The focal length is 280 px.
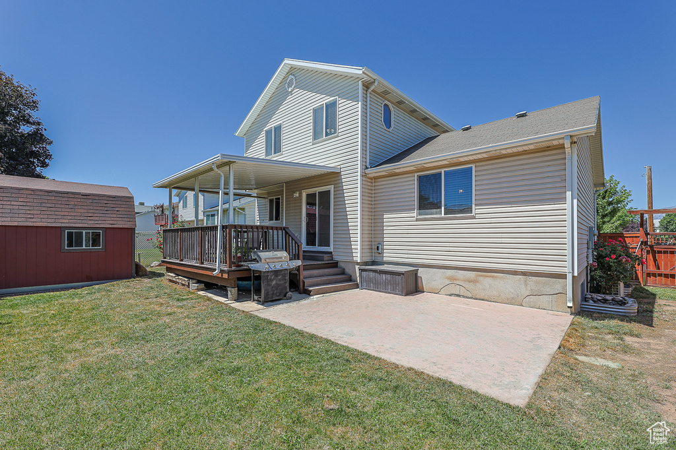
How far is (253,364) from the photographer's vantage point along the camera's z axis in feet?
10.7

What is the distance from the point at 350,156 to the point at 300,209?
277 cm

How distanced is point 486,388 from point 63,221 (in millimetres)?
11742

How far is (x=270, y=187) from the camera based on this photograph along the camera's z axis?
1134 centimetres

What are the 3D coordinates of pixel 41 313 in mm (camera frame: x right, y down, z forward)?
(-5787, 1736, 5504)

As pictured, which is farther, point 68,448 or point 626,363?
point 626,363

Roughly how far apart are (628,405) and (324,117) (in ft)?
30.4

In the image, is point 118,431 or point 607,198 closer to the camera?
point 118,431

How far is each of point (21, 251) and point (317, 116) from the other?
381 inches

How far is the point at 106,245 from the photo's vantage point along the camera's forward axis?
955 centimetres

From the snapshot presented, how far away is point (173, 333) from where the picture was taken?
172 inches

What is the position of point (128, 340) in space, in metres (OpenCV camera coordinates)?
(-3.04, 1.67, 4.08)

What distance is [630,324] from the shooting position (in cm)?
504

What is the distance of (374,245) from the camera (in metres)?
8.77

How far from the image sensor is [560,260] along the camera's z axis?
5633 mm

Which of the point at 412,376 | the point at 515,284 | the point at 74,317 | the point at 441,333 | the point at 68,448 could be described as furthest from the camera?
the point at 515,284

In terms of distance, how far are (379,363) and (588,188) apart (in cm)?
913

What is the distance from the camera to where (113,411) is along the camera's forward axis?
2367 millimetres

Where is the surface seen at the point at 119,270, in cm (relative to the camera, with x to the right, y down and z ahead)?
(-758, 157, 976)

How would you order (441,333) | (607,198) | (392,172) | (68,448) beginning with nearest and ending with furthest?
(68,448) < (441,333) < (392,172) < (607,198)

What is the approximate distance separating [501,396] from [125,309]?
22.0ft

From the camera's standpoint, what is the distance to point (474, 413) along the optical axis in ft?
7.71

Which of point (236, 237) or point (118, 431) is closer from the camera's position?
point (118, 431)
